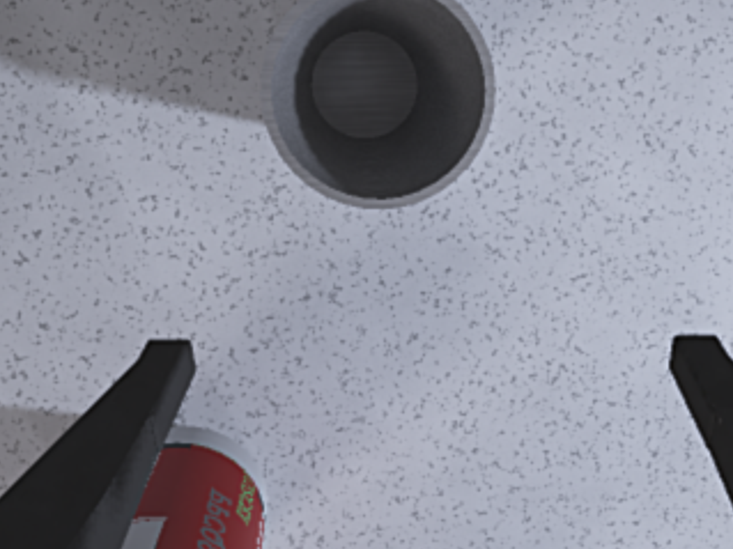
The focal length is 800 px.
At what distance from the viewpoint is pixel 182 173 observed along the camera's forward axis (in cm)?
31.1

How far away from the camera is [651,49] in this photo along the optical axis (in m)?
0.308

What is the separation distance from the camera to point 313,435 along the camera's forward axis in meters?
0.343

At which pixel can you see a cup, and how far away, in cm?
(377, 90), 30.3 cm

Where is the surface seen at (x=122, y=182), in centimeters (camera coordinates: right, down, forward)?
(-9.3, -3.6, 31.1)

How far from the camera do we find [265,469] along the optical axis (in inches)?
13.61

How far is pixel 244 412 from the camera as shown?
0.338 m

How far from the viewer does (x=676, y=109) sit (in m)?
0.315

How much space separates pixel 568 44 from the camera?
0.306 meters

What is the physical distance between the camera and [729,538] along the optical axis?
1.207ft

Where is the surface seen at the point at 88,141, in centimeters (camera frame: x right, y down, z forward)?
(-10.5, -5.1, 30.7)
